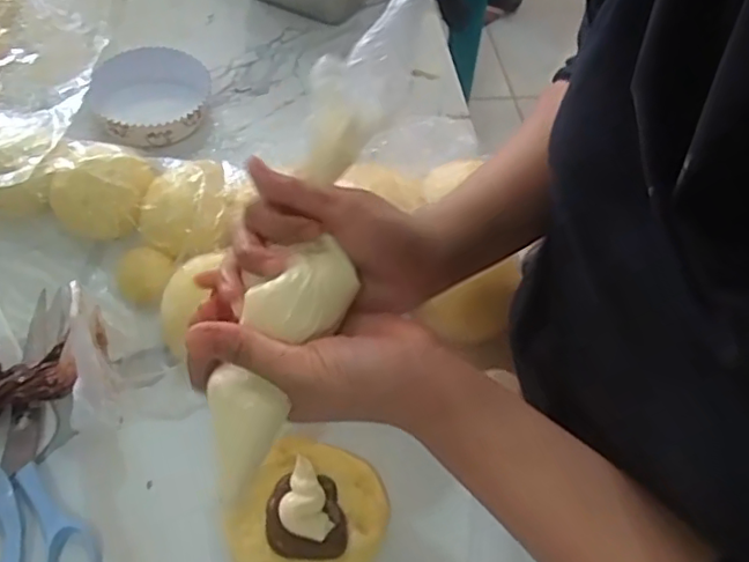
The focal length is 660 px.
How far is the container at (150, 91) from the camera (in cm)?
57.5
